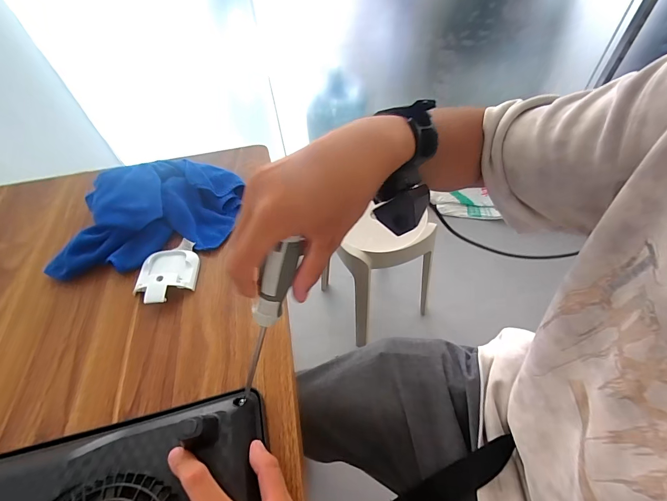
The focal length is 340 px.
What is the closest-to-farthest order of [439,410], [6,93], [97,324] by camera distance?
[97,324] → [439,410] → [6,93]

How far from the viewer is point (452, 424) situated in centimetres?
43.5

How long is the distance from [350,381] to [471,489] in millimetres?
195

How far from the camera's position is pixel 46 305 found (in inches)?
16.40

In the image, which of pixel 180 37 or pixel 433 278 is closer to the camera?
pixel 433 278

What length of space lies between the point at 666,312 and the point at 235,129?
1.810 meters

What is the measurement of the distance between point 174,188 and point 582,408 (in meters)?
0.529

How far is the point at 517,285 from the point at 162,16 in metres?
1.621

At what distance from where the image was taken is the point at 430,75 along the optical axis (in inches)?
50.23

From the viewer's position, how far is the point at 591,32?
1257mm

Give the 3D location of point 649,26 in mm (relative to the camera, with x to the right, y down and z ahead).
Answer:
(1083, -766, 1152)

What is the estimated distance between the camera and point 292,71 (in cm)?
135.0

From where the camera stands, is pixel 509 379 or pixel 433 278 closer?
pixel 509 379

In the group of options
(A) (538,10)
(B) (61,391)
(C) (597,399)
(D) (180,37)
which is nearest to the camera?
(C) (597,399)

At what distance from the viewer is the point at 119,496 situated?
0.836 ft

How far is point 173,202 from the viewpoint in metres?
0.478

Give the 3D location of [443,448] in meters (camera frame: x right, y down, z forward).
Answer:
(0.140, 0.251, 0.428)

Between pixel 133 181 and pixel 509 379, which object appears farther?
pixel 133 181

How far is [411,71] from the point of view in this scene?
1.251 meters

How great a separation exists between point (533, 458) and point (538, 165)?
10.81 inches

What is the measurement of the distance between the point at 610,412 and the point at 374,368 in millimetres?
305

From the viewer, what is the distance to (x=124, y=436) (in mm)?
290

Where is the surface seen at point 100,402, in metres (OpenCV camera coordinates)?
(-0.241, 0.158, 0.349)
